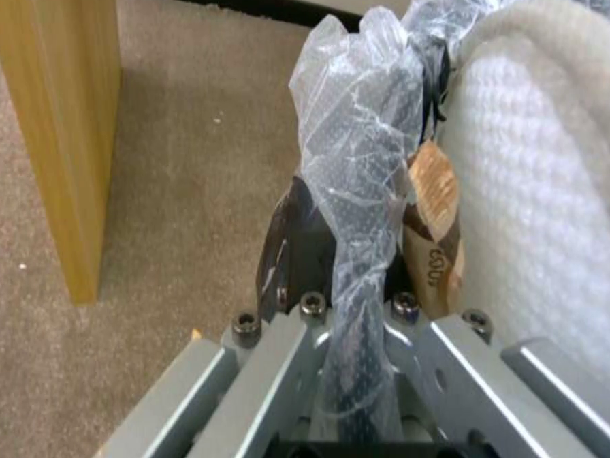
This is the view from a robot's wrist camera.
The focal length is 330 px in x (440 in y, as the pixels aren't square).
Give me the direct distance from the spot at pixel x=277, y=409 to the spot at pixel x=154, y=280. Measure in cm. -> about 40.8 cm
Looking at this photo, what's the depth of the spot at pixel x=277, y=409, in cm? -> about 7.4 cm
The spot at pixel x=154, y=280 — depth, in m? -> about 0.434 m
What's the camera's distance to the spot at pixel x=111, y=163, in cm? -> about 51.2 cm
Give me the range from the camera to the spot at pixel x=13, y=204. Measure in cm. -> about 43.8 cm
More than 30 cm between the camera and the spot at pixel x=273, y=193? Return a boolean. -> true
